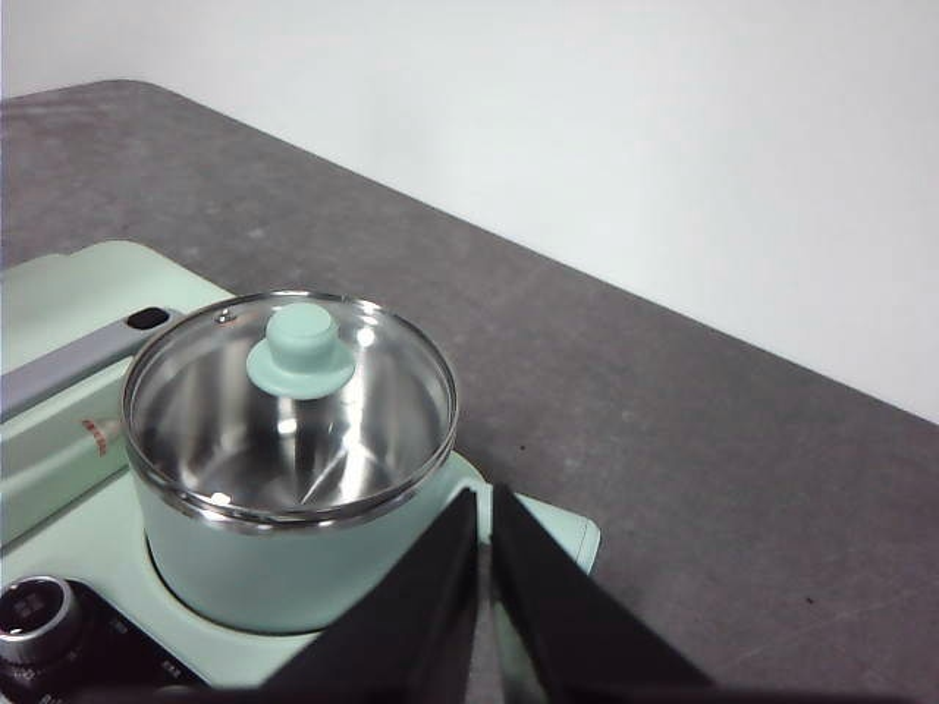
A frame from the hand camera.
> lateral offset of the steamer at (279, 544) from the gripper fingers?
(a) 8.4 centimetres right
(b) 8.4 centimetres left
(b) 8.4 centimetres left
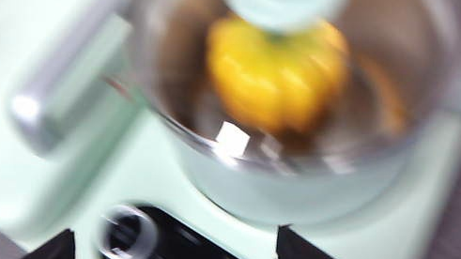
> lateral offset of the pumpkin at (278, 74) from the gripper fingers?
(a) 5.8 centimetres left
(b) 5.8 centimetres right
(b) 5.8 centimetres right
